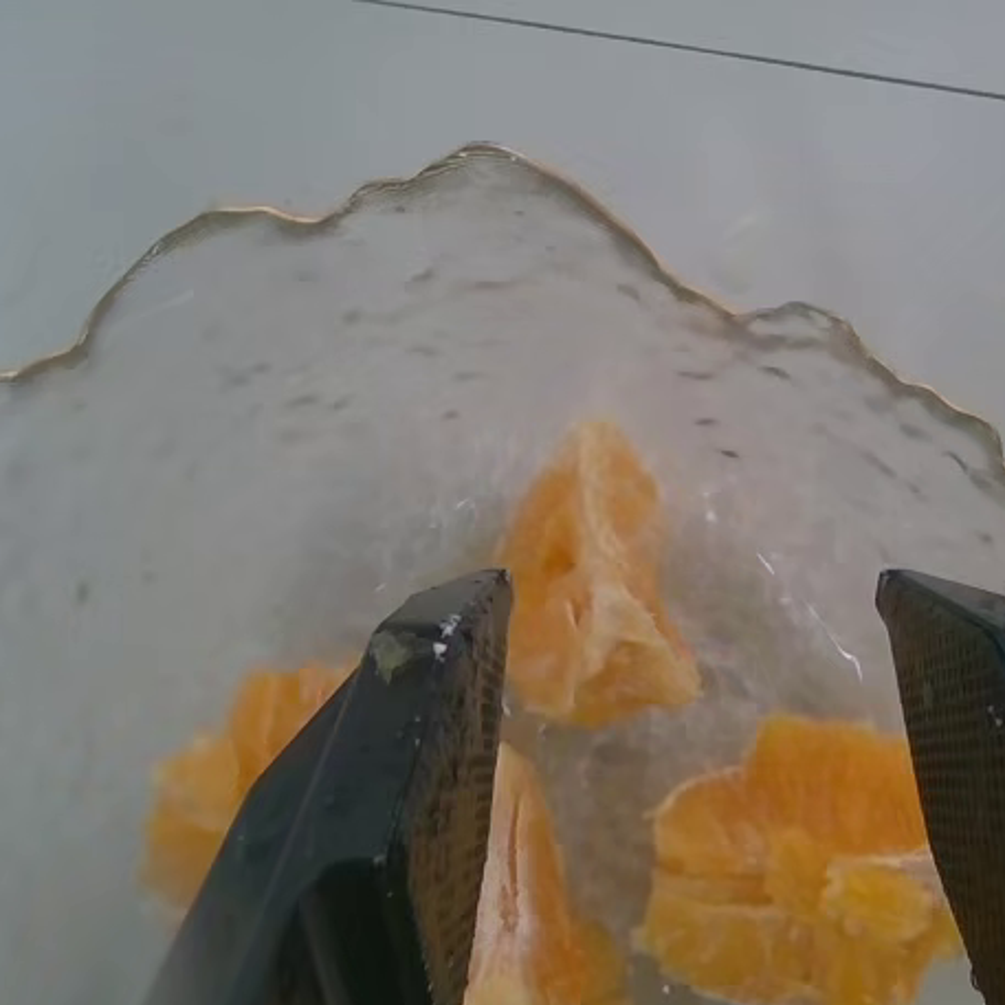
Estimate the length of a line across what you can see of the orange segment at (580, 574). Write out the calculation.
Physical size ~ 4.9 cm
Edges: (556, 459), (612, 719)
Apparent size = sqrt((612 - 556)**2 + (719 - 459)**2) = 266 px
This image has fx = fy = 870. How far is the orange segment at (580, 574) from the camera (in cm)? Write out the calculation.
Distance = focal length * physical size / apparent size = 870 * 4.9 / 266 = 16.0 cm
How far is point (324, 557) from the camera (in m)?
0.165
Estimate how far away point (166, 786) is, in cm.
13.8
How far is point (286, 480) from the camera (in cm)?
16.5
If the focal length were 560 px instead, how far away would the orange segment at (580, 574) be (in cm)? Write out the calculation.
Distance = focal length * physical size / apparent size = 560 * 4.9 / 266 = 10.3 cm
